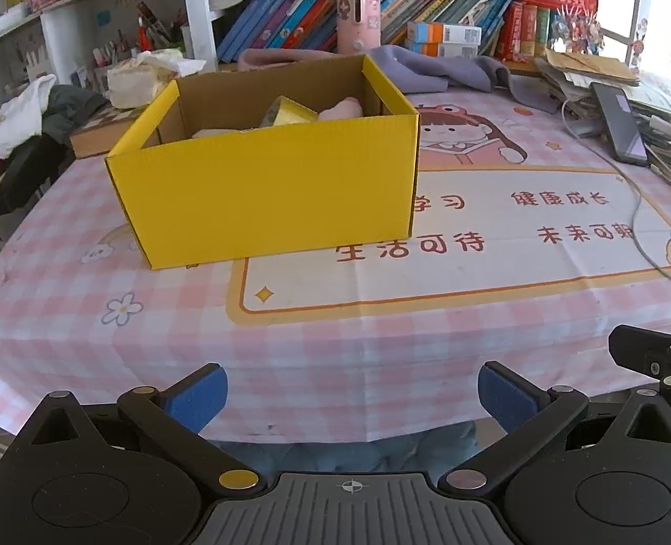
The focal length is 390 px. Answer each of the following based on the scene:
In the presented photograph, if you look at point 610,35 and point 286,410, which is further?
point 610,35

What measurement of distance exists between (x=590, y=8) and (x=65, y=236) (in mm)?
1089

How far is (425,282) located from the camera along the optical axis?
0.297 metres

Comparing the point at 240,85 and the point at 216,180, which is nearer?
the point at 216,180

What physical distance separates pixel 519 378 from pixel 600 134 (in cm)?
60.4

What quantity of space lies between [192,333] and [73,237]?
0.764 ft

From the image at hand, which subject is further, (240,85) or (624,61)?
(624,61)

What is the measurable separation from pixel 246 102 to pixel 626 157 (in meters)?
0.541

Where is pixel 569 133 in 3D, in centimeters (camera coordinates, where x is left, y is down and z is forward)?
(-37.3, -22.4, 51.3)

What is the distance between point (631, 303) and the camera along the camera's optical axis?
0.265m

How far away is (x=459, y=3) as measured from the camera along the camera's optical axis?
627mm

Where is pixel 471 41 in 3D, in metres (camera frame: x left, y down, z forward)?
(-0.264, -0.462, 0.640)

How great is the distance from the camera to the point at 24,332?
0.899ft

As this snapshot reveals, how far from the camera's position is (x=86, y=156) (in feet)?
1.727

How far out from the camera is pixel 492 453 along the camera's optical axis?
0.214 ft

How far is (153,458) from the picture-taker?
6.2 cm

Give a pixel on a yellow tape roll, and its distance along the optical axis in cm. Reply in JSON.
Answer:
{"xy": [288, 114], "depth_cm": 35.1}

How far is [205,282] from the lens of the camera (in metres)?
0.309
